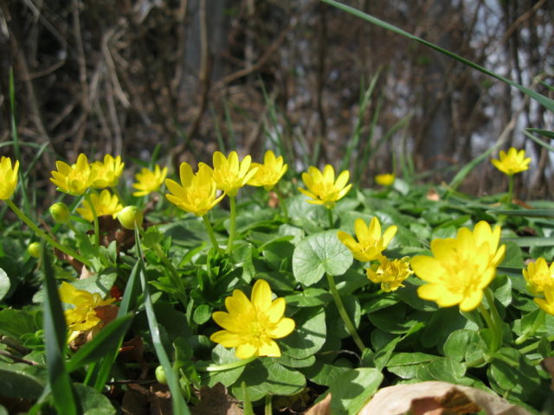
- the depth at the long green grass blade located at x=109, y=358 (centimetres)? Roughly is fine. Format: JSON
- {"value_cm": 28}
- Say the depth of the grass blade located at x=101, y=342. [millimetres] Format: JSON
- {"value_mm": 259}
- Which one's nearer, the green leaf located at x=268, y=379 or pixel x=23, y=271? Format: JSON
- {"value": "green leaf located at x=268, y=379"}
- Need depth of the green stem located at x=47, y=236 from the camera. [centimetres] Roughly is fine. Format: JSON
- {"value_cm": 34}
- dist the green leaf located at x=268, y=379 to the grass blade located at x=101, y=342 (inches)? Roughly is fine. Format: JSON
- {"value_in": 3}
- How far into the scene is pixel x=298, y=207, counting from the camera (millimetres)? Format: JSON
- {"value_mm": 468}
